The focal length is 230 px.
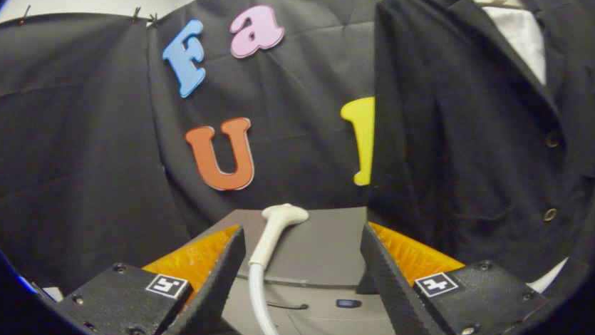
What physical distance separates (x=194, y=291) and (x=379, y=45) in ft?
1.231

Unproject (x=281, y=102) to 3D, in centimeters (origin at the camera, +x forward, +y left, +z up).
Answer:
(74.1, 5.6, 24.6)

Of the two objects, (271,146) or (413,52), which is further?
(271,146)

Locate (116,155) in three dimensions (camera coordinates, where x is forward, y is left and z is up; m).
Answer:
(0.679, 0.700, 0.022)

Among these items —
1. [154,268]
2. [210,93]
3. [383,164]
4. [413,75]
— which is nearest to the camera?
[154,268]

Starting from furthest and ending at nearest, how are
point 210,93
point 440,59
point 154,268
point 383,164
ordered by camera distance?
point 210,93
point 383,164
point 440,59
point 154,268

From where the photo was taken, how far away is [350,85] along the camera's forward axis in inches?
25.94

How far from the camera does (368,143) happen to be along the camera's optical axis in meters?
0.689

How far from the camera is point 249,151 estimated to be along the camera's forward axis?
81.5cm

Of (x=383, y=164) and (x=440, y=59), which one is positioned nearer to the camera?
(x=440, y=59)

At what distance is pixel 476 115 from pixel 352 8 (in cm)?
65.7

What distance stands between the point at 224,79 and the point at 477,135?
0.806 metres

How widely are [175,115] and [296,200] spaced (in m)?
0.638

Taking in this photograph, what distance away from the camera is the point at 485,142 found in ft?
0.691

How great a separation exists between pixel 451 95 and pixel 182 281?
1.050 ft

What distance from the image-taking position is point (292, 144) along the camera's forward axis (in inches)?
30.33

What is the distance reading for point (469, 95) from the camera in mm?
208

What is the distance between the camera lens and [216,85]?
0.773 m

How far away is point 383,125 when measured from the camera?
31.1 cm

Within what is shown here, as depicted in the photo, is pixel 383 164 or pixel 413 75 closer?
pixel 413 75

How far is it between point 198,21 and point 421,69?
931 mm

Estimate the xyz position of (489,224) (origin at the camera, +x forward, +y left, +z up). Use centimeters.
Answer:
(21.8, -25.5, -10.3)

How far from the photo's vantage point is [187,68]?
778mm
